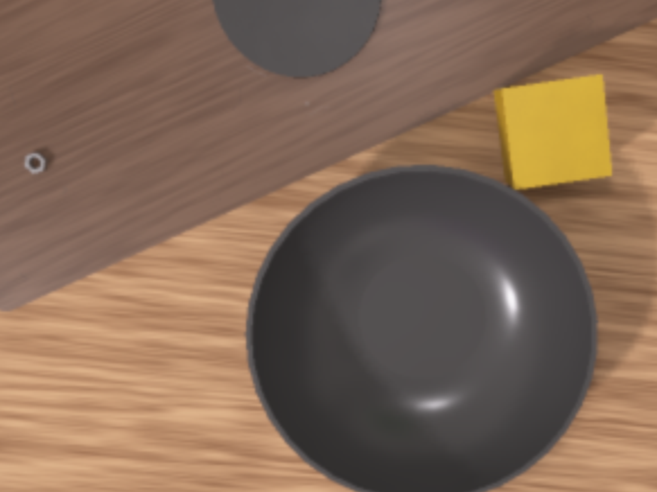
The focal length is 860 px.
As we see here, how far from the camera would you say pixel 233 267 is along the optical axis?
1.590 feet

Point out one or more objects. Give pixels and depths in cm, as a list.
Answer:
- cube [554,132]: 40.5 cm
- nut [30,163]: 48.1 cm
- bowl [421,335]: 47.6 cm

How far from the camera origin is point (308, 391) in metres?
0.467

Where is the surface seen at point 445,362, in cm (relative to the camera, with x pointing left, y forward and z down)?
(-6.6, 47.7, 6.6)

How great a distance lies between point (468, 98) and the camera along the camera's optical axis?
45.3 cm

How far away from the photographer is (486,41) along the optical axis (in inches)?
17.63

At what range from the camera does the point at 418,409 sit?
1.570 feet

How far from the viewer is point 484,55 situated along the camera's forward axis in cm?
44.9

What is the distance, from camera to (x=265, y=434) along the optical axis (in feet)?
1.637

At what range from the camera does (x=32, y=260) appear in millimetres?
493
